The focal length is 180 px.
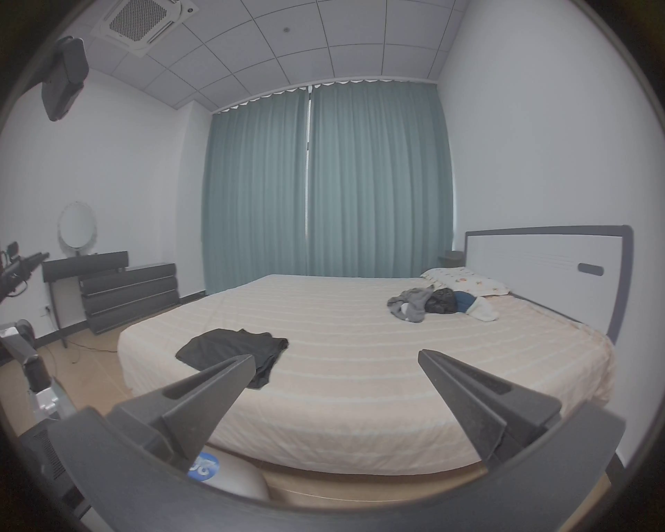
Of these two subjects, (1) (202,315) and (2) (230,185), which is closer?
(1) (202,315)

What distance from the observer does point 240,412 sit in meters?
0.321

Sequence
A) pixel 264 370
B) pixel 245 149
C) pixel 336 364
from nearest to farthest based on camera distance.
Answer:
pixel 264 370 < pixel 336 364 < pixel 245 149

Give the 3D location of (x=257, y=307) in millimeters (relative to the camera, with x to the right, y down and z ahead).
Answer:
(-385, 214, 881)

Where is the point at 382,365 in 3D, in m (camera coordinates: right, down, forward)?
(0.142, 0.276, 0.451)

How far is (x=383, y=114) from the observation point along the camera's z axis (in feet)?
5.595

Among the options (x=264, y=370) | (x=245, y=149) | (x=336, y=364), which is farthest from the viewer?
(x=245, y=149)

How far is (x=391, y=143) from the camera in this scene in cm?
174.8

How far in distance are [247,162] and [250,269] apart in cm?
143.5

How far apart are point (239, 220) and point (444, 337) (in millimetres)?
2437

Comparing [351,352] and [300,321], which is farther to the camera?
[300,321]

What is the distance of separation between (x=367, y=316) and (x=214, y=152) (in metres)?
2.988

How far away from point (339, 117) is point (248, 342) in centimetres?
243.4

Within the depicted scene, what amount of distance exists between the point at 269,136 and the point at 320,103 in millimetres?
782

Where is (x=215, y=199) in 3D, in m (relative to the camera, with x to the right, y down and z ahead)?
(-1.647, -0.943, 2.177)

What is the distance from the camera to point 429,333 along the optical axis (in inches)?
23.73

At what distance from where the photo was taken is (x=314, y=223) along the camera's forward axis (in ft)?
6.620

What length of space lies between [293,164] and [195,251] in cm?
181.6

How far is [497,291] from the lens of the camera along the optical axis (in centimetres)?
90.2

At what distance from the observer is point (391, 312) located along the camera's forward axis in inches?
32.17

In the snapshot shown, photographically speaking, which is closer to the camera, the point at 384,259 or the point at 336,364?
the point at 336,364

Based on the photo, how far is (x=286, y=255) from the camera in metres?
2.125

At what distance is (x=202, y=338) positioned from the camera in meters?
0.503
